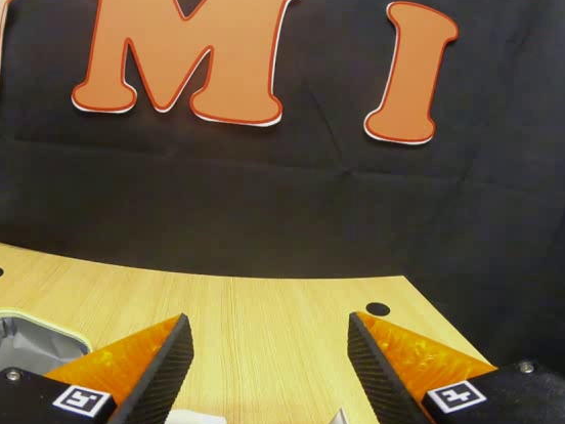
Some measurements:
pixel x=260, y=400 vs pixel x=46, y=250 closest: Pixel x=260, y=400
pixel x=62, y=4 vs pixel x=137, y=398 closest: Pixel x=137, y=398
pixel x=359, y=414 vs pixel x=307, y=188 closest: Pixel x=359, y=414
pixel x=137, y=22 depth value: 16 inches
est. distance pixel x=359, y=414 to pixel x=137, y=22: 30 inches
line length pixel x=62, y=4 to pixel x=260, y=400: 31 inches
direct distance pixel x=137, y=398–pixel x=46, y=250: 29 inches
